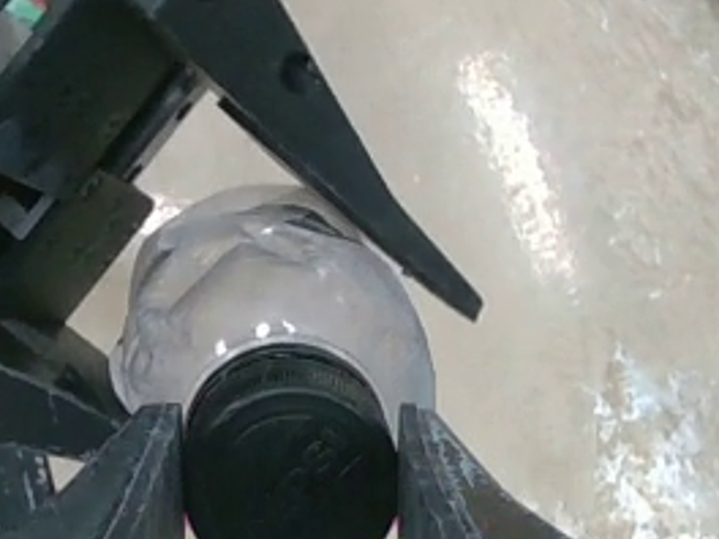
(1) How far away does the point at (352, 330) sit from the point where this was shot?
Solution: ~18.5cm.
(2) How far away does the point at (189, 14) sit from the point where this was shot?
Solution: ~18.2cm.
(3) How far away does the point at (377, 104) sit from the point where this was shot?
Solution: ~52.5cm.
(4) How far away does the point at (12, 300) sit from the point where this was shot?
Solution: ~23.4cm.
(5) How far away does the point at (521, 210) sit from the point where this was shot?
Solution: ~50.2cm.
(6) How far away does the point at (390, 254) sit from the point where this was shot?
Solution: ~23.8cm.
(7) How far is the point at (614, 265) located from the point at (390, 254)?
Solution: ~27.3cm.
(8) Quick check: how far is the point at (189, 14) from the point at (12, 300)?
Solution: ~8.7cm.
